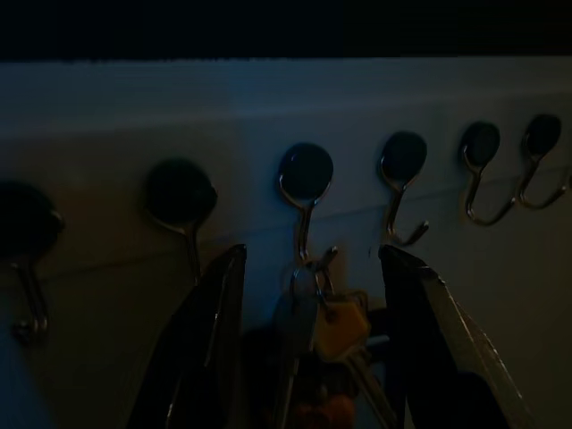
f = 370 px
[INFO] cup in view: false
[INFO] hook in view: true
[INFO] camera-to-point [5, 130] distance (mm): 90
